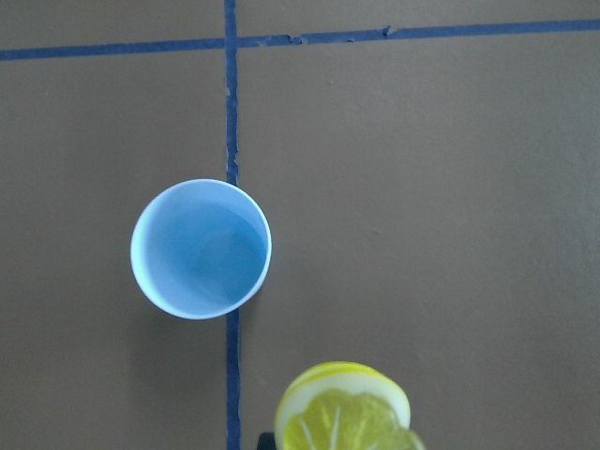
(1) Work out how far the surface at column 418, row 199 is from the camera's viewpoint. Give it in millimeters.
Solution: ~327 millimetres.
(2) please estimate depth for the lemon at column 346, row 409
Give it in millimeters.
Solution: ~130 millimetres.
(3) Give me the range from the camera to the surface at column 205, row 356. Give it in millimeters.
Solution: ~304 millimetres.
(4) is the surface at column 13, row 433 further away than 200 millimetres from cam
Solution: Yes.
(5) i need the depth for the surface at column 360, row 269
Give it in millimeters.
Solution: ~316 millimetres.
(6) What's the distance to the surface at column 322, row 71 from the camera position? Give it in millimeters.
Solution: ~351 millimetres.
